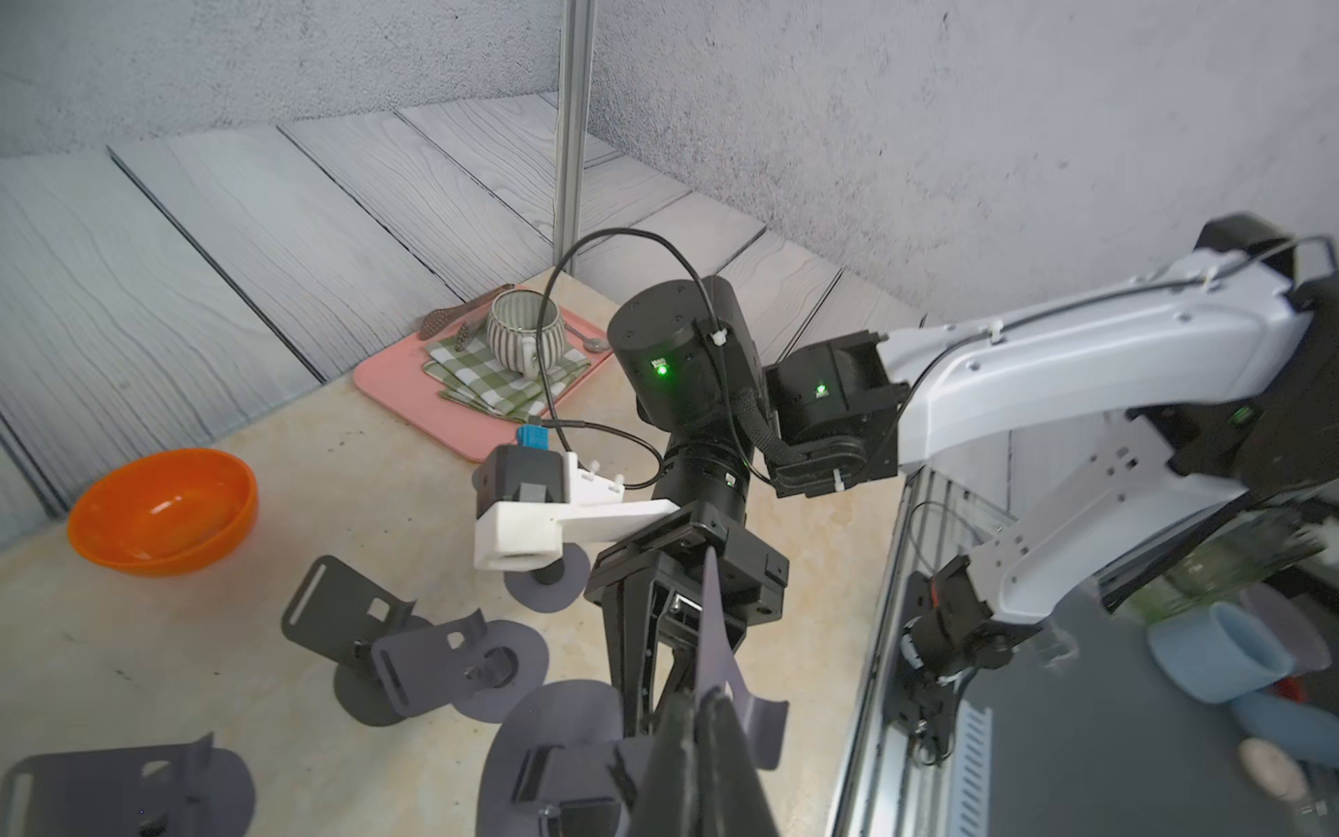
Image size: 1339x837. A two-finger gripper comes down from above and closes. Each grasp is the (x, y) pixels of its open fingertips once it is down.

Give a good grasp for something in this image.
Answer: [[437, 619], [467, 714]]

